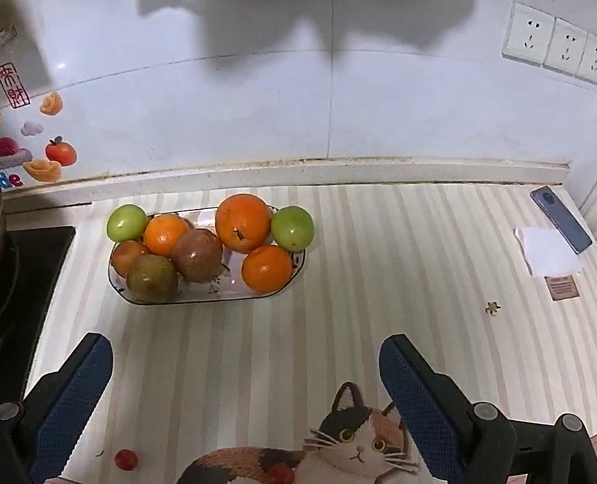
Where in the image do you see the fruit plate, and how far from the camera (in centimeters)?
293,277, 46.3 centimetres
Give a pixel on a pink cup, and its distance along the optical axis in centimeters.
Not in the image
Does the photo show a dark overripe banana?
No
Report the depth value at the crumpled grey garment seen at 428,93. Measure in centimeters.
Can't see any crumpled grey garment
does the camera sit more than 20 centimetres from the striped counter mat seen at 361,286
Yes
